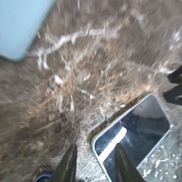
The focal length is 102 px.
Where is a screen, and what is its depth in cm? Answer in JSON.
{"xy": [137, 130], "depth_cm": 17.3}
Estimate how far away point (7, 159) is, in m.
0.124
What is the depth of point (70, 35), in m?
0.183
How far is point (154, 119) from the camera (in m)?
0.187
